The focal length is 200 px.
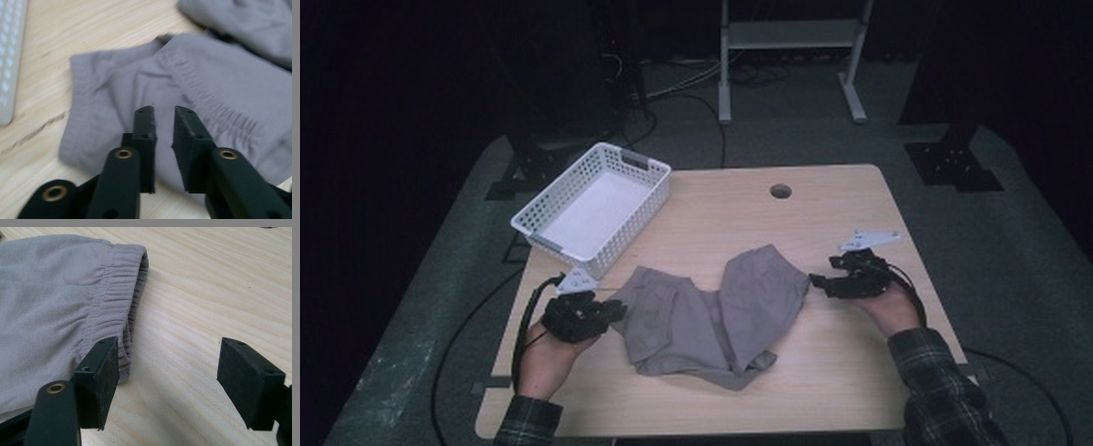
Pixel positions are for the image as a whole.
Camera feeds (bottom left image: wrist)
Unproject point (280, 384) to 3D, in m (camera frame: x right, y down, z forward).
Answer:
(0.047, 0.017, 0.067)

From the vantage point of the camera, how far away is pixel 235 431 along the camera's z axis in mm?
125

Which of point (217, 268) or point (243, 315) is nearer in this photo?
point (243, 315)

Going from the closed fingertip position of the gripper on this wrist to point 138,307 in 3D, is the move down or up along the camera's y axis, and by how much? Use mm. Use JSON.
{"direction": "up", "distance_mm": 32}

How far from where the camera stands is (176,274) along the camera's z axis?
0.650 ft

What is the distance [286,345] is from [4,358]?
20.0cm

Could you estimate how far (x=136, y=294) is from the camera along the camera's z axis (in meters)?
0.181

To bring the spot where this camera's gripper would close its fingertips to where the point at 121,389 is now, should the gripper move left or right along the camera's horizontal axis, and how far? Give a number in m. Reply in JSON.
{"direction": "left", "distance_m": 0.028}

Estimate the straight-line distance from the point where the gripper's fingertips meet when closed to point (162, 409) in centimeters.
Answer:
4.7

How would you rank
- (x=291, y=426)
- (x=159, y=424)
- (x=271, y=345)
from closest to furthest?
(x=291, y=426)
(x=159, y=424)
(x=271, y=345)

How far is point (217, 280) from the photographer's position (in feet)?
0.635

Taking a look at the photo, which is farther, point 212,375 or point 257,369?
point 212,375

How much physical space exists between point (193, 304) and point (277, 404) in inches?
4.80

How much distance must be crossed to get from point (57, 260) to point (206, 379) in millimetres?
156

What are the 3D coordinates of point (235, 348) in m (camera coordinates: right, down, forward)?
(0.039, 0.005, 0.086)

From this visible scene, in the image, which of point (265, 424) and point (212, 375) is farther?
point (212, 375)

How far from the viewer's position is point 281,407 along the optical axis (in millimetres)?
68

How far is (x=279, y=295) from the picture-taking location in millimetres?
183

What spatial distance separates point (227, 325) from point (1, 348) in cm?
16.5

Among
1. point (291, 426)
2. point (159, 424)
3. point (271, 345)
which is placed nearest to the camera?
point (291, 426)

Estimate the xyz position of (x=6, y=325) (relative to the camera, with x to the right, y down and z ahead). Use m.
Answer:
(-0.096, -0.008, 0.136)

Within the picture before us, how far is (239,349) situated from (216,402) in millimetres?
64

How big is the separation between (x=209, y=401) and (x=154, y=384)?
0.039 meters

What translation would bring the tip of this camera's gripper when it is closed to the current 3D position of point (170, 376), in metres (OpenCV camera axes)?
(0.007, 0.022, 0.032)

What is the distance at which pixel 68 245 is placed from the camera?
175 millimetres

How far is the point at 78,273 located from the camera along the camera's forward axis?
16.4 cm

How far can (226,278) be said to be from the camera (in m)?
0.195
